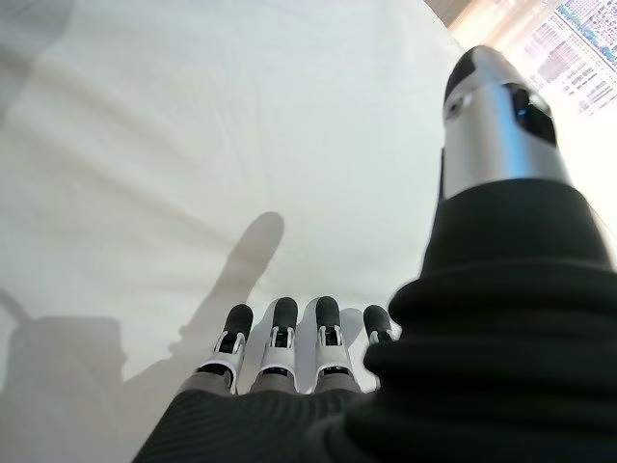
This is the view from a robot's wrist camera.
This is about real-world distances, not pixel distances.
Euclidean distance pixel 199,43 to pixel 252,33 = 31 mm
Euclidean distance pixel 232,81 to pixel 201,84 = 17 mm
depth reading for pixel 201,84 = 166 mm
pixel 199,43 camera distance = 168 mm
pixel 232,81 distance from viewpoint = 169 mm
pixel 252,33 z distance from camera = 175 mm
